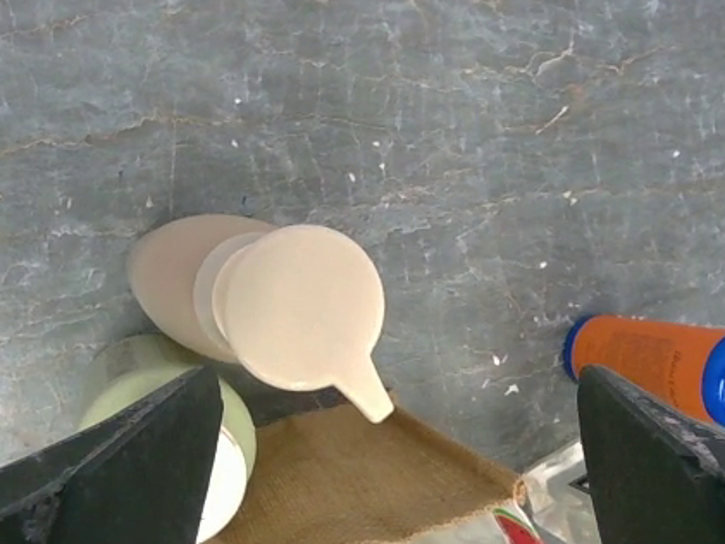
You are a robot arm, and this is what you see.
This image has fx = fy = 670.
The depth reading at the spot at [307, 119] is 40.4cm.
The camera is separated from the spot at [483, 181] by 44.8cm.
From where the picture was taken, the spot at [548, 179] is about 46.6cm away.
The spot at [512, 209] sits 45.7cm from the camera.
